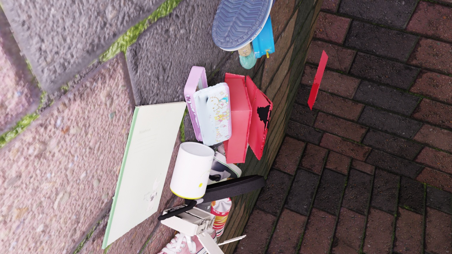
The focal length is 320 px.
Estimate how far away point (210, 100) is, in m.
0.663
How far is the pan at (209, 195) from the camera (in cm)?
82.7
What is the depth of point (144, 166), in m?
0.592
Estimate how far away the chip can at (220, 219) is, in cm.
114.7
